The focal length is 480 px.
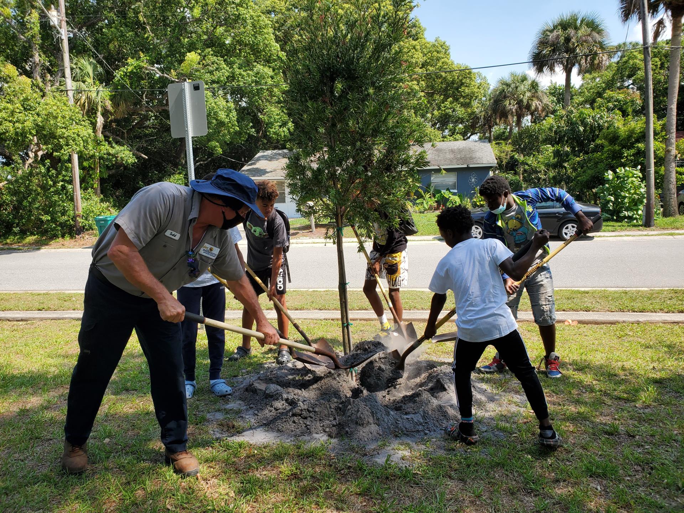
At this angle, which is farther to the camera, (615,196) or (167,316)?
(615,196)

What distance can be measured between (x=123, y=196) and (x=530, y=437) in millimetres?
29117

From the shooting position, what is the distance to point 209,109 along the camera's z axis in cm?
2197

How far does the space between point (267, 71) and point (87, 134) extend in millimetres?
9429

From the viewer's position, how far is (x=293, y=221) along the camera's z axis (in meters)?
23.4

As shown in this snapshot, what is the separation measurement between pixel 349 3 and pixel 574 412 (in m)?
3.76

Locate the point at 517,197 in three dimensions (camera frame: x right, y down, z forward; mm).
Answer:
(1645, -552, 4527)

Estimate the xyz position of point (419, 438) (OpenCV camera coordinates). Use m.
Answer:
(0.56, 1.31, 3.49)

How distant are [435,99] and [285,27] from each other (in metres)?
34.8

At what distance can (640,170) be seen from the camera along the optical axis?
754 inches

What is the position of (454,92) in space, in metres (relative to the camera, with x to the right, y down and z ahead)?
(8.77, -12.78, 37.62)

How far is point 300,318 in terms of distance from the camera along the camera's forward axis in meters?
6.80

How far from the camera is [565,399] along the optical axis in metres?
4.00

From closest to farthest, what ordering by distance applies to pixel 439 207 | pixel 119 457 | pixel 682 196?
pixel 119 457, pixel 682 196, pixel 439 207

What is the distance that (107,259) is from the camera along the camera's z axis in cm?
288

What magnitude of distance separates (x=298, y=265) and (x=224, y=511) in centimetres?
930

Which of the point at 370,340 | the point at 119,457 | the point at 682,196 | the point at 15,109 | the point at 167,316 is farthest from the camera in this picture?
the point at 682,196

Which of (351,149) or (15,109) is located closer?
(351,149)

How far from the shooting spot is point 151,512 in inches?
106

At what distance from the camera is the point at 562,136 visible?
24484 millimetres

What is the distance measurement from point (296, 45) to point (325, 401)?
118 inches

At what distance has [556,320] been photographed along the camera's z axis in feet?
20.5
